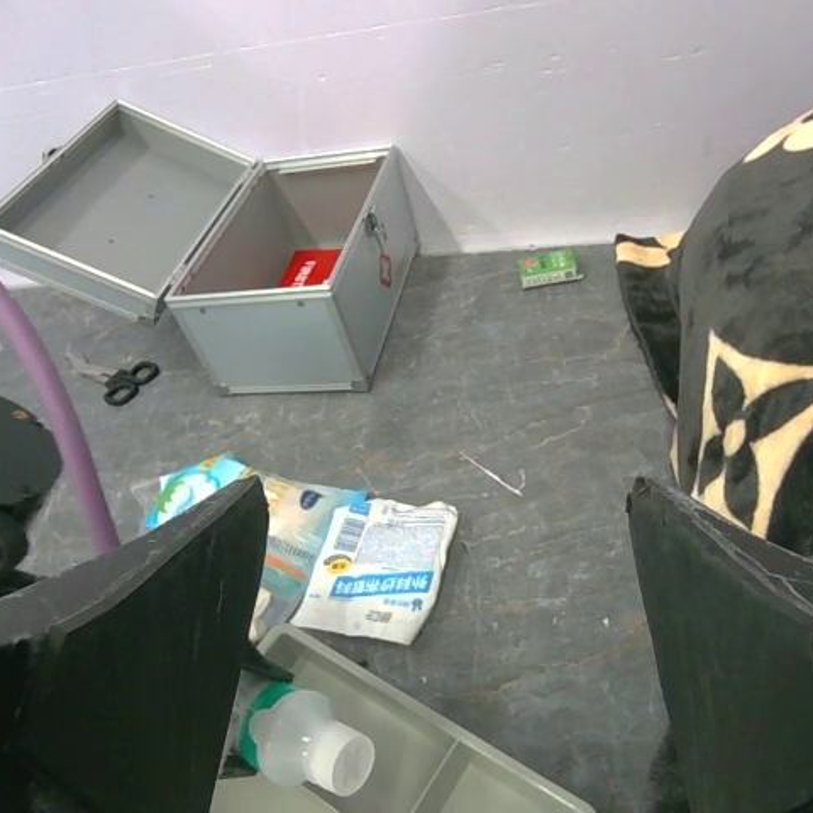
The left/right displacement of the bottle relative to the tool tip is 7 centimetres left.
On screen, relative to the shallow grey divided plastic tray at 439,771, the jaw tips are higher.
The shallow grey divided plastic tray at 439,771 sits 33 centimetres from the gripper's fingertips.
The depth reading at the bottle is 35 centimetres.
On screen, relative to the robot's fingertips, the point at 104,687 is lower.
